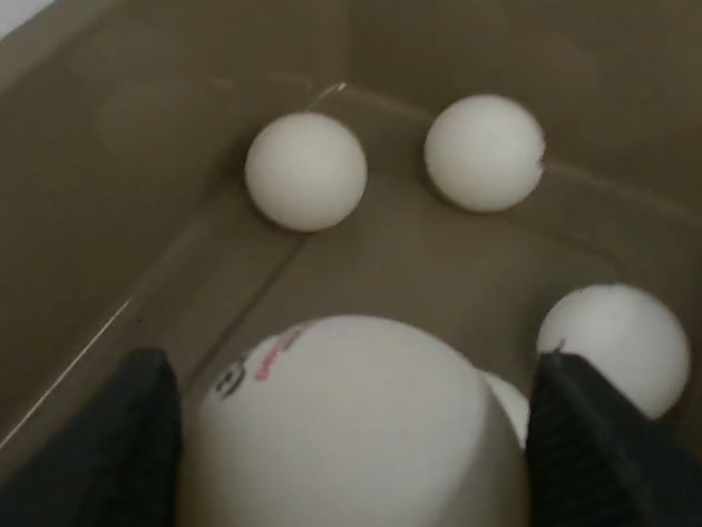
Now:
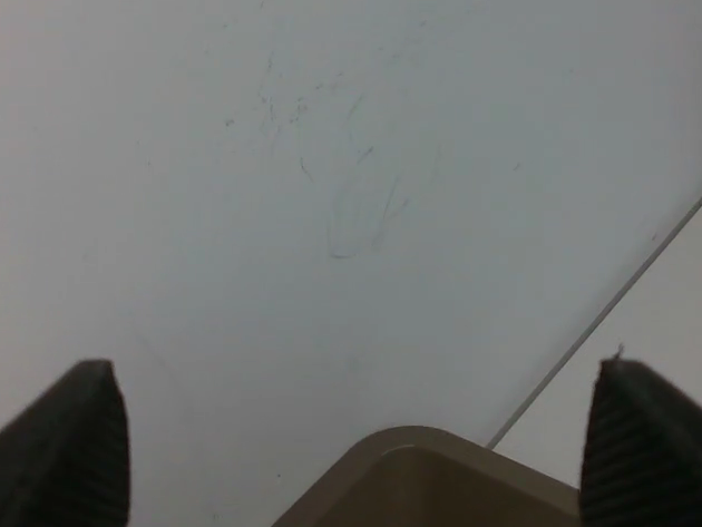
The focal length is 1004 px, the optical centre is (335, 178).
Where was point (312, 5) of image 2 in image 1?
out of view
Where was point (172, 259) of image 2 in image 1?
out of view
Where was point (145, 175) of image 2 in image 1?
out of view
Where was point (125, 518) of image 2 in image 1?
on the gripper
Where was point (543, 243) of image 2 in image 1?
out of view
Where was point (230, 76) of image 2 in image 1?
out of view
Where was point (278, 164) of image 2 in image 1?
out of view
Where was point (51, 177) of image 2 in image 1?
out of view
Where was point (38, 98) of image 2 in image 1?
out of view
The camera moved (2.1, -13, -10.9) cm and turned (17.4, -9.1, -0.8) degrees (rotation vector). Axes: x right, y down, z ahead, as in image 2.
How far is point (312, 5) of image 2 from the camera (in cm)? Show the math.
Same point in image 1: out of view, so can't triangulate
Depth by eye: about 35.6 cm
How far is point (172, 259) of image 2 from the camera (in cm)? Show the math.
Same point in image 1: out of view, so can't triangulate
Depth by eye: about 33.4 cm
